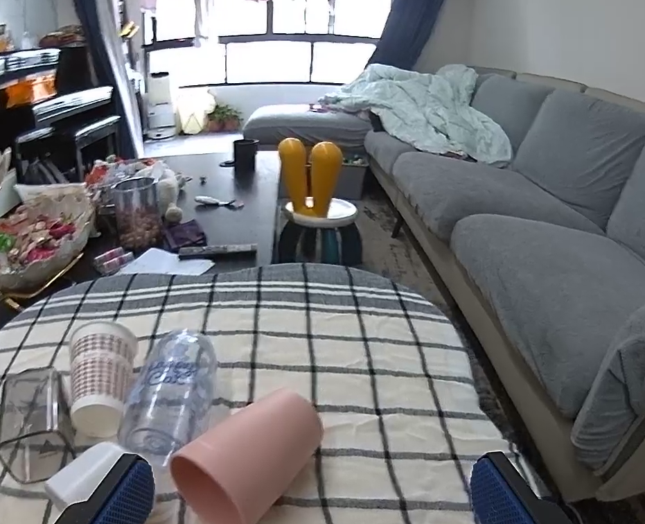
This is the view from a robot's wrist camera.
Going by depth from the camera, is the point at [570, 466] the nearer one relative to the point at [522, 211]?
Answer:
yep
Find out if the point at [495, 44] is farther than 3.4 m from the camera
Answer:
nope
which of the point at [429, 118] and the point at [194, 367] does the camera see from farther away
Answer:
point at [429, 118]
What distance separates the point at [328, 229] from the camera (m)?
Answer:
1.53
